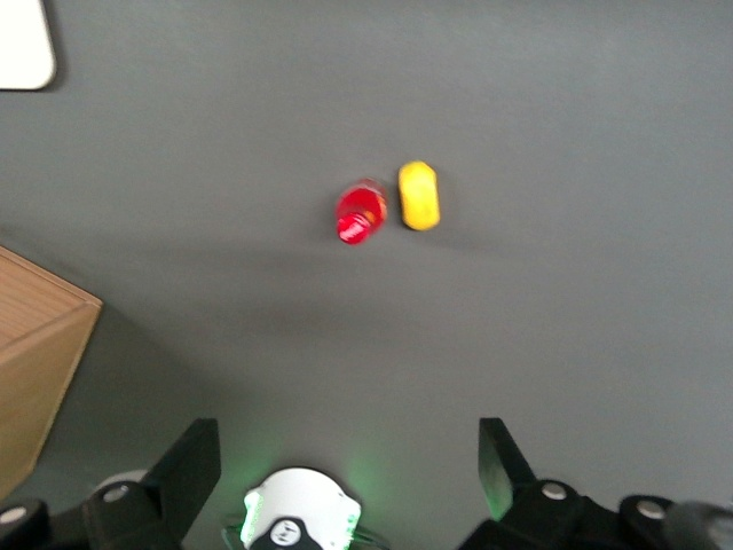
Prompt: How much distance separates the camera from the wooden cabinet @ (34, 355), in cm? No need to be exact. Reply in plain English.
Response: From the lens, the wooden cabinet @ (34, 355) is about 53 centimetres away.

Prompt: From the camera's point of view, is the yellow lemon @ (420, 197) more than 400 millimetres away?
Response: Yep.

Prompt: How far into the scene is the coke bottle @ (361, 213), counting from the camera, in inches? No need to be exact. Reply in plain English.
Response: The estimated depth of the coke bottle @ (361, 213) from the camera is 16 inches.

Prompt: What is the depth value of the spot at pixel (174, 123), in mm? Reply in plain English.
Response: The depth of the spot at pixel (174, 123) is 545 millimetres.

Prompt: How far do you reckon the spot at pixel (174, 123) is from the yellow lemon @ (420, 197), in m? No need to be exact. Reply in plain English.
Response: A straight line from the spot at pixel (174, 123) to the yellow lemon @ (420, 197) would be 0.32 metres long.

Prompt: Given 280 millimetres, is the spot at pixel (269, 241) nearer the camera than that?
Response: Nope.

